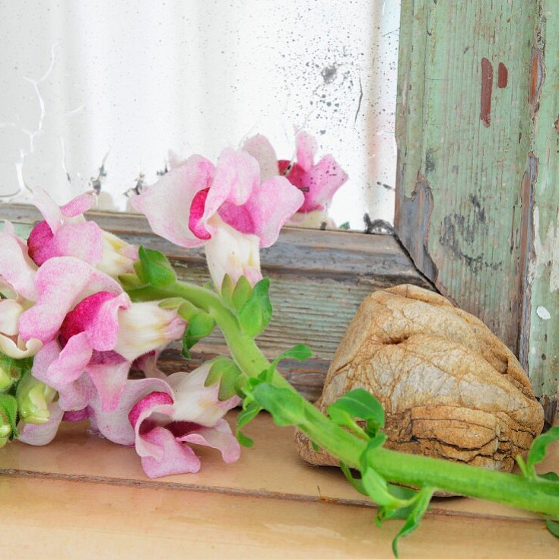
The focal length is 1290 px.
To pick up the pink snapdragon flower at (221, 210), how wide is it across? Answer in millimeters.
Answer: About 39mm
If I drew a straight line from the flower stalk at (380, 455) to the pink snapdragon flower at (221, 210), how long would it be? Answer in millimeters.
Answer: About 78mm
